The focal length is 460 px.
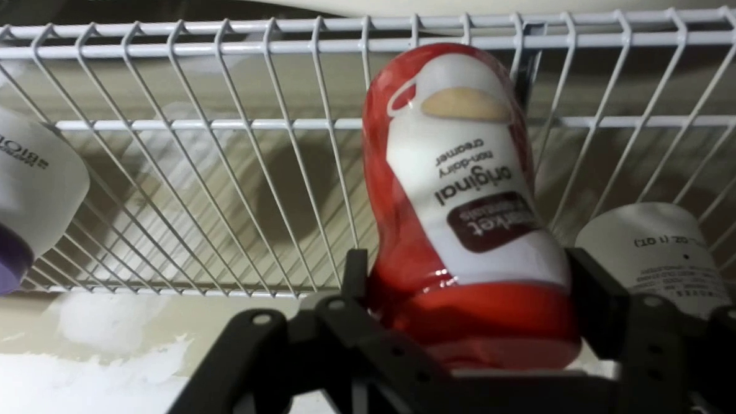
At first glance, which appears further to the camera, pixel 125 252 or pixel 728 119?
pixel 125 252

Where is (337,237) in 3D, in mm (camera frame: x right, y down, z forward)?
(-25, 25, 377)

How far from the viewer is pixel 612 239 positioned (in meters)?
0.300

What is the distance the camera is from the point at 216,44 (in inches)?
9.27

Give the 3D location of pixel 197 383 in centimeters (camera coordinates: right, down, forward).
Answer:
(-3.4, 3.6, 9.2)

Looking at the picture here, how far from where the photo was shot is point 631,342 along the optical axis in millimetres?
95

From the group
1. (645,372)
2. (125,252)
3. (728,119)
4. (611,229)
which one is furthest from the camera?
(125,252)

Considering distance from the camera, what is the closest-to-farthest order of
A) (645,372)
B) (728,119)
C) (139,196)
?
(645,372), (728,119), (139,196)

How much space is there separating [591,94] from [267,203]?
0.748 ft

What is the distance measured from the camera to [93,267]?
0.460 metres

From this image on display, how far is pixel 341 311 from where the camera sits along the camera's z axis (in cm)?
11.8

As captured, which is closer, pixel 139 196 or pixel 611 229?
pixel 611 229

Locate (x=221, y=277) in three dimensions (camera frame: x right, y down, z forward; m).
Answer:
(-0.146, 0.071, 0.458)

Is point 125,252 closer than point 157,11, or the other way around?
point 125,252

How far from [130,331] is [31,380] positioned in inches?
4.21

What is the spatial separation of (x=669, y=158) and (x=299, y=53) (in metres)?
0.229

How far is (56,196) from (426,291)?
264mm

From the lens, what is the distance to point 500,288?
0.125 meters

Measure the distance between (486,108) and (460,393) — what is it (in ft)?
0.363

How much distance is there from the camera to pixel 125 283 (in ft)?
1.566

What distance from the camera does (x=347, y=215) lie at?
1.152 feet

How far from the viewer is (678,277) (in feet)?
0.869

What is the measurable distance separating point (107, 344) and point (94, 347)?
1.5 cm
